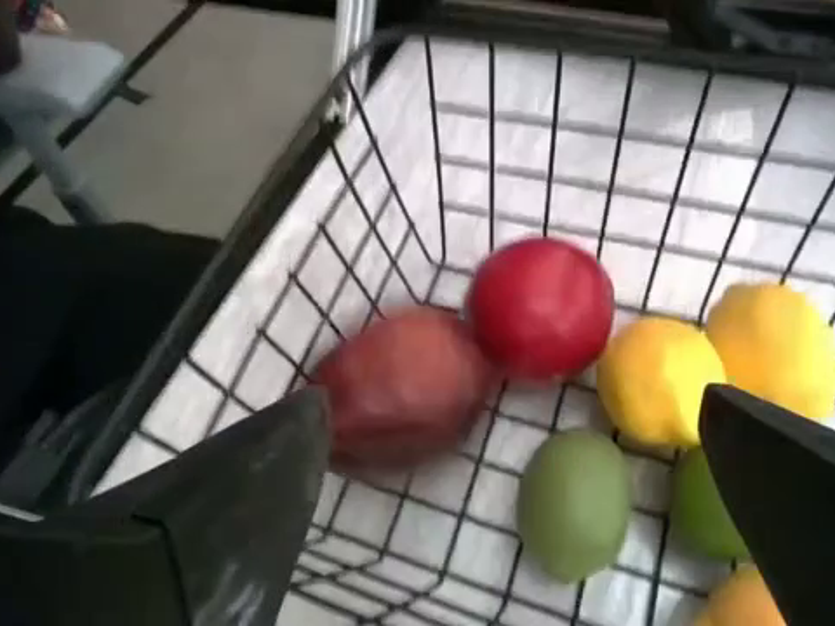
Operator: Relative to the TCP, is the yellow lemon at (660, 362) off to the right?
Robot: yes
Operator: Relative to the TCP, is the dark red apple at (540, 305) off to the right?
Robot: yes
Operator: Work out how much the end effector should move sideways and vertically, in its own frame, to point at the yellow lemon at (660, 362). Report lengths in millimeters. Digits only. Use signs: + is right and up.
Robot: 67, -40
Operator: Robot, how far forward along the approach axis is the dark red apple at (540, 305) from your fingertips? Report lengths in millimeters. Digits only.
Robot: 124
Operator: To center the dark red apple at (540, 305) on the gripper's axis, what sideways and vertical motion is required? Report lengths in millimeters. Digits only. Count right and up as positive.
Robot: 20, -22
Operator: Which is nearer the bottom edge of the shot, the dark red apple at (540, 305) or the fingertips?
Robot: the fingertips
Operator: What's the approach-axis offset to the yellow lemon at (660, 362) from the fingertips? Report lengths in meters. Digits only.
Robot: 0.108
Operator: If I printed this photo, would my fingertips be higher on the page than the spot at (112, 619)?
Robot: yes
